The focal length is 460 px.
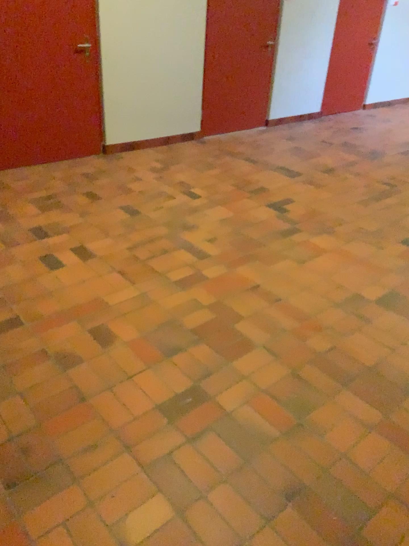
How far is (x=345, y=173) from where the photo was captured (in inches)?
182

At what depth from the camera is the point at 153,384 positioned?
1960 mm

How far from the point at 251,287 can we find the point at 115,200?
156 centimetres

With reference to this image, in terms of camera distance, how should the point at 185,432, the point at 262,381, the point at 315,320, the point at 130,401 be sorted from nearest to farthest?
the point at 185,432 → the point at 130,401 → the point at 262,381 → the point at 315,320

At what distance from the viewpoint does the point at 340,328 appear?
2.38 metres

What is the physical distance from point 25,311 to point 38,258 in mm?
566

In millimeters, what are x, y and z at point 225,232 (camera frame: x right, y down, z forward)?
(160, -249, 3293)

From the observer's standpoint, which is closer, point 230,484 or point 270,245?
point 230,484

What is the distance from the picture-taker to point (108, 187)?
154 inches

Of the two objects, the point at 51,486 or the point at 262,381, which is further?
the point at 262,381

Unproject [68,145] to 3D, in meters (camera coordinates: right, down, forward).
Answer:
(-1.31, -1.18, 4.41)

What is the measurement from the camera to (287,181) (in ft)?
14.3

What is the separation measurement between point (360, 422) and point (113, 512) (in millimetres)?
1008

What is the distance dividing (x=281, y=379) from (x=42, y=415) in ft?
3.29

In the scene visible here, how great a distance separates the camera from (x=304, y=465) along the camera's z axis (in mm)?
1659

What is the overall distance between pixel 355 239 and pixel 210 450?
7.04 ft

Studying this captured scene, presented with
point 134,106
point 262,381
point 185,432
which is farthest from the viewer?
point 134,106

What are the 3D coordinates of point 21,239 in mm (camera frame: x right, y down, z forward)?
(-1207, -186, 3023)

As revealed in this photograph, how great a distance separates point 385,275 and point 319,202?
3.93ft

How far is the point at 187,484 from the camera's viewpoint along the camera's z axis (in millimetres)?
1559

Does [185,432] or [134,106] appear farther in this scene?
[134,106]

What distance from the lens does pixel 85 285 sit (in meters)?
2.59

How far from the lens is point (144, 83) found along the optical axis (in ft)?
15.2
